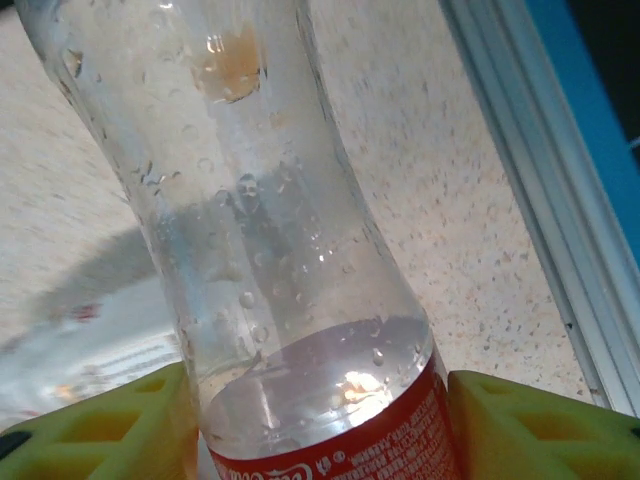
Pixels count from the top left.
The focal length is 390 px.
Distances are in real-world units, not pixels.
Going straight from pixel x=592, y=104 to pixel x=291, y=436 covers 241 mm.
The distance between the lens and pixel x=586, y=115 is 217 mm.
Along the camera's viewing axis, pixel x=291, y=436 is 68 mm out.
The distance from the camera to pixel x=387, y=464 is 68 mm.
The camera sees pixel x=480, y=441 at a depth of 74 mm.
Looking through the camera, pixel x=592, y=104 is about 214 mm away.
